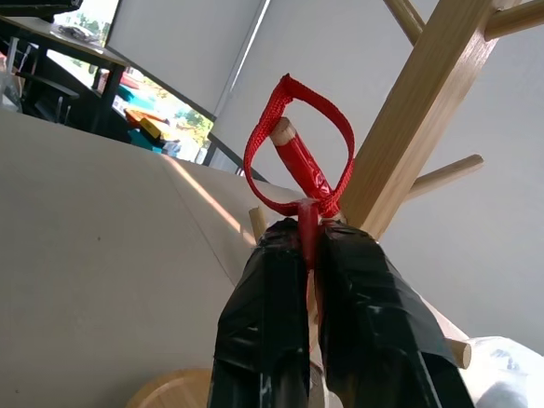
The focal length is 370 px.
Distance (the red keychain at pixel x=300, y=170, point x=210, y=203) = 484mm
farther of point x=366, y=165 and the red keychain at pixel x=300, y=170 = Point x=366, y=165
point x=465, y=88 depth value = 164mm
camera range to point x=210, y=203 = 564mm
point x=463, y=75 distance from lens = 158mm
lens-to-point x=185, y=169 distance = 665mm
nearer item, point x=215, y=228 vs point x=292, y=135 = Point x=292, y=135
